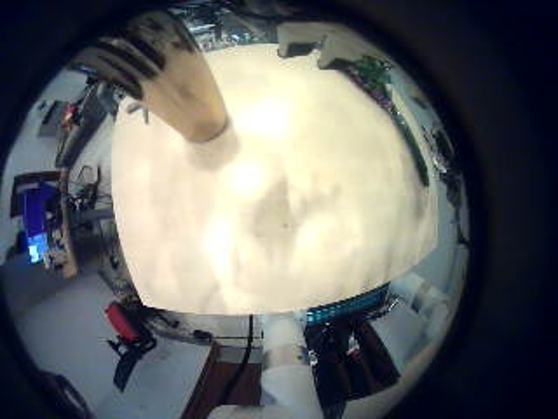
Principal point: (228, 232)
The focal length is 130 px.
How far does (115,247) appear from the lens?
144.8 centimetres

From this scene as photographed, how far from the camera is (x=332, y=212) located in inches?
7.83

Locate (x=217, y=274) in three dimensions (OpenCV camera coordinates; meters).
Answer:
(-0.025, 0.090, 0.266)

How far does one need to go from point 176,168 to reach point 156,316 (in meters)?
1.90

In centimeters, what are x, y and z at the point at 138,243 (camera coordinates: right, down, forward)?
(-23.4, 2.9, 29.6)

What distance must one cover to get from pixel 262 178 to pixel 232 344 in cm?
198.2

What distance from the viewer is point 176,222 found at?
263 millimetres

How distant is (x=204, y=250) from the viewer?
261 mm

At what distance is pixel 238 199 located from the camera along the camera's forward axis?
0.759ft

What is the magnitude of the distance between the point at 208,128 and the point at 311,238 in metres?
0.26

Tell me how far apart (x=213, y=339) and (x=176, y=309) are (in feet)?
5.44

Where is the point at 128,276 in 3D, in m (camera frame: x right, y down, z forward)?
(-1.390, 0.613, 1.462)

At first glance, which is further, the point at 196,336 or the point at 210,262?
the point at 196,336

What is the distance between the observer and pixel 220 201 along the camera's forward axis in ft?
0.78

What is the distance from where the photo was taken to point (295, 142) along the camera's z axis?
19.2cm

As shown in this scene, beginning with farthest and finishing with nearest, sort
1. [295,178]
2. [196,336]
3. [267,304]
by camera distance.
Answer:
[196,336]
[267,304]
[295,178]

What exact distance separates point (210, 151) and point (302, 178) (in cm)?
17.9

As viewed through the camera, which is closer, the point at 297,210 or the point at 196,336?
the point at 297,210

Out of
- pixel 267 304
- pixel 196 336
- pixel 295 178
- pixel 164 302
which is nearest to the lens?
pixel 295 178

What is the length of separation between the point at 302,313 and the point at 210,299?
23.3cm

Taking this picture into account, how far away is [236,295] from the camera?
26.5 centimetres

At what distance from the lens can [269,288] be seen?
0.25 m

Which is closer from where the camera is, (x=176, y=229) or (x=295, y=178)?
(x=295, y=178)
